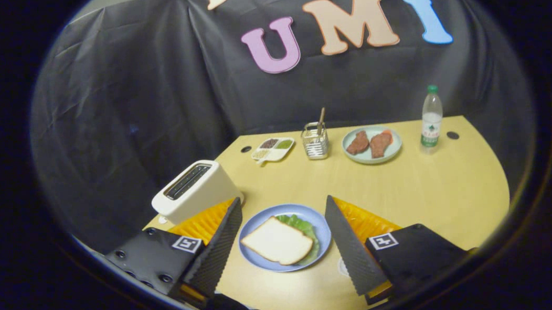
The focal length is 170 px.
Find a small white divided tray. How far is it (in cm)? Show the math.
Location: (273, 149)
Endpoints: (252, 153), (292, 147)
Size in pixels = sqrt((292 - 252)^2 + (153 - 147)^2) = 40 px
Physical size: about 17.1 cm
Distance from the camera = focal length * physical size / size in pixels = 170 * 17.1 / 40 = 72.7 cm
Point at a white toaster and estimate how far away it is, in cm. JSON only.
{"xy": [195, 191], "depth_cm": 32.4}
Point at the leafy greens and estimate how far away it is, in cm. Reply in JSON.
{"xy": [305, 227], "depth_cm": 31.3}
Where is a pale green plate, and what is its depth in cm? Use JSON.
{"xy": [367, 158], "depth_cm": 45.9}
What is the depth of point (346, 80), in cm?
70.2
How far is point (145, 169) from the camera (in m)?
0.633
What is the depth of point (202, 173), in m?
0.388
